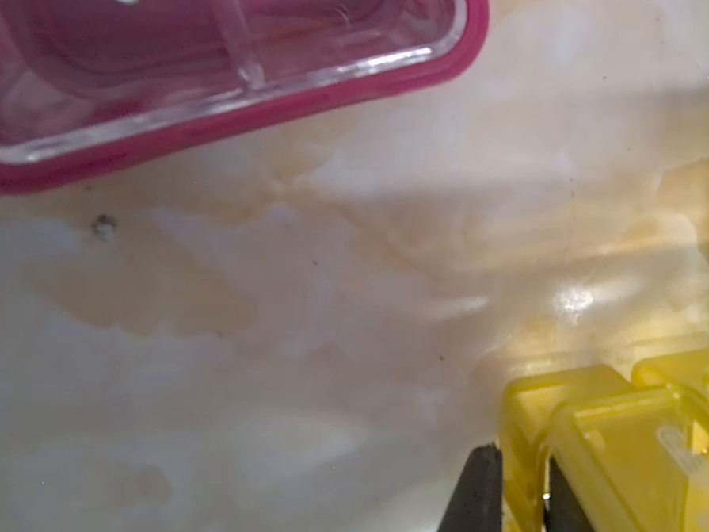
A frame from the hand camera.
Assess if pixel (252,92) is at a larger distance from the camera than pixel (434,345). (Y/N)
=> N.
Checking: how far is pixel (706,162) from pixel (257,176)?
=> Approximately 9 cm.
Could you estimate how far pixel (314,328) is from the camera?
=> Approximately 10 cm.
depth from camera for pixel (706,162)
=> Approximately 10 cm.
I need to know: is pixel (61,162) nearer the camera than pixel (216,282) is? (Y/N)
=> Y.
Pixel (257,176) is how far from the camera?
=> Approximately 9 cm.
